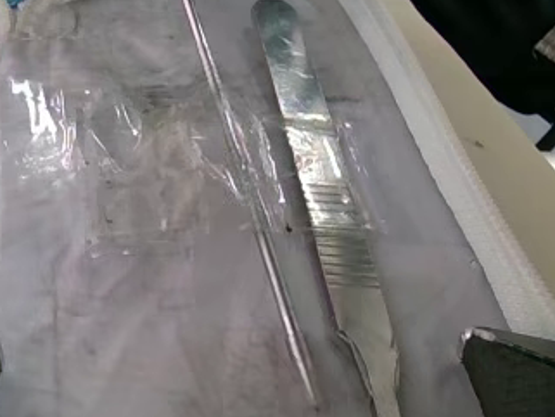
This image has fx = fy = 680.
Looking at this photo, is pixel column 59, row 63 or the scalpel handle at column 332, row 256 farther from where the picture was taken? pixel column 59, row 63
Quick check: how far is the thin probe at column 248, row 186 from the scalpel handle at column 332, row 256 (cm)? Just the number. 2
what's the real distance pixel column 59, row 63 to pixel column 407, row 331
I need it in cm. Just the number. 9
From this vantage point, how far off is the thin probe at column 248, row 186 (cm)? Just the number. 13
